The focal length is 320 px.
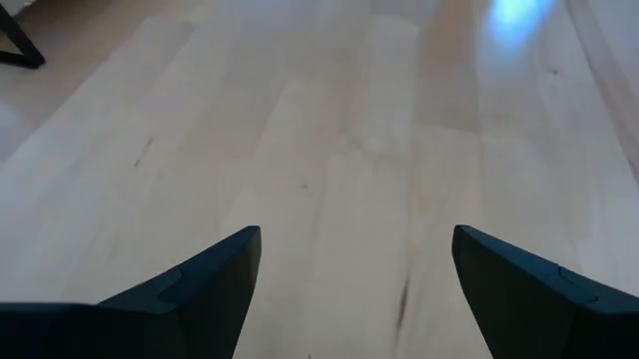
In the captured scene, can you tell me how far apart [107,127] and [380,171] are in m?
0.175

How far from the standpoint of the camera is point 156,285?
0.213ft

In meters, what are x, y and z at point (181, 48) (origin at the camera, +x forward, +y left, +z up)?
(0.254, 0.112, 0.106)

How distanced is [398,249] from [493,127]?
0.388 ft

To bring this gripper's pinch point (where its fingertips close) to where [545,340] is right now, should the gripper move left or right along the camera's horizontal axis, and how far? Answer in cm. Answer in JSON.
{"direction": "right", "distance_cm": 3.6}

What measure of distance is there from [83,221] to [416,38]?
0.895ft

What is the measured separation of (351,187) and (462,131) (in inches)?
3.56

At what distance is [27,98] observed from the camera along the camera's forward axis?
21.6 cm

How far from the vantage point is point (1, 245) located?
6.23 inches

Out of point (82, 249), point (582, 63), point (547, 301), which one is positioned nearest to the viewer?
point (547, 301)

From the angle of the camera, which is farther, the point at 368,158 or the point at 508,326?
the point at 368,158

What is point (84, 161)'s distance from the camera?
0.189 metres

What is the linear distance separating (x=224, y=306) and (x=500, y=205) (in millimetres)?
166

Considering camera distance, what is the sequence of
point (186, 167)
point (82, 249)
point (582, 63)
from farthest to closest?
point (582, 63)
point (186, 167)
point (82, 249)

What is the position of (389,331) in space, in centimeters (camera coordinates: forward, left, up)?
(14.4, -3.0, -6.7)

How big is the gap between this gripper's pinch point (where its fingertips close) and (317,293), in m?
0.056

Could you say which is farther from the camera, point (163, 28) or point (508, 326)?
point (163, 28)

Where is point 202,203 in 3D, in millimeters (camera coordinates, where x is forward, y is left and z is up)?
(176, 66, -11)

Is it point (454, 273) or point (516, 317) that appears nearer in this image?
point (516, 317)

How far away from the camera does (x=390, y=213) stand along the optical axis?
178 millimetres

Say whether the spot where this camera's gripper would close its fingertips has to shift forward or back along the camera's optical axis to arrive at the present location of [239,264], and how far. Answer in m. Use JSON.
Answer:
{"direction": "back", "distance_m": 0.024}

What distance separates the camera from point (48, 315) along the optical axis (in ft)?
0.116

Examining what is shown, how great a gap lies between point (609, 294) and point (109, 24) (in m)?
0.348

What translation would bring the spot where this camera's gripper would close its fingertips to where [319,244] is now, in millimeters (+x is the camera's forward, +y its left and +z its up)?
(56, 12, -13)

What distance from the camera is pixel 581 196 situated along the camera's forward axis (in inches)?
7.47

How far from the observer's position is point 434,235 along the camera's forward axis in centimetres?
17.2

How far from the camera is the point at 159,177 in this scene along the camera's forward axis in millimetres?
185
